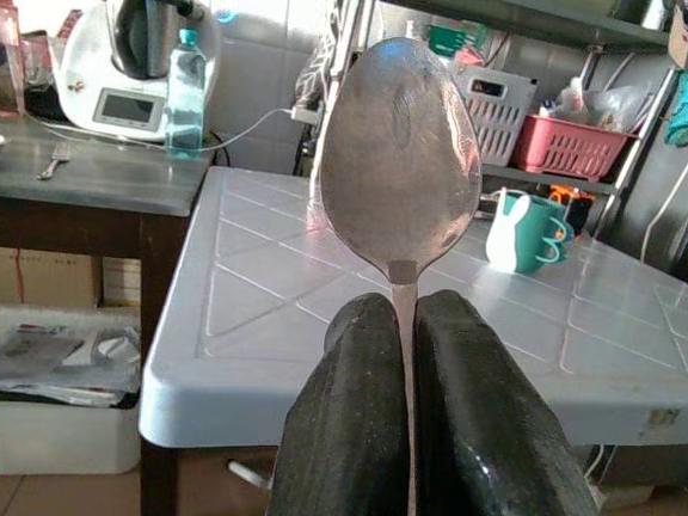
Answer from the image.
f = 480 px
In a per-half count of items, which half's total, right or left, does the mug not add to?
left

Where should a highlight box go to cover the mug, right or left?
right

